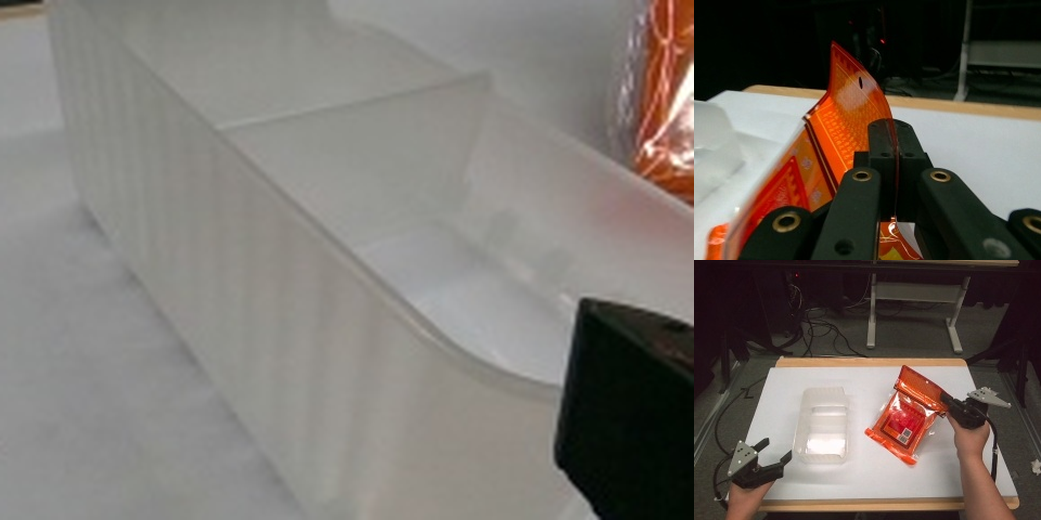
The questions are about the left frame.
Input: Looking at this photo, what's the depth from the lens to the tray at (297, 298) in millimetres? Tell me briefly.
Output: Close to 160 mm.
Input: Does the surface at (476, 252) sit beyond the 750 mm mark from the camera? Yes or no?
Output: no
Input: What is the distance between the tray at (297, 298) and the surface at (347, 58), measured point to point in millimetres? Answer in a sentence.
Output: They're about 200 mm apart.
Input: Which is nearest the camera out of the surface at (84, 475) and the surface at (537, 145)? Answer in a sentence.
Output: The surface at (84, 475) is closer to the camera.
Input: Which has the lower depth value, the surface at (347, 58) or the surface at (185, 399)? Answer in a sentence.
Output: The closer one is the surface at (185, 399).
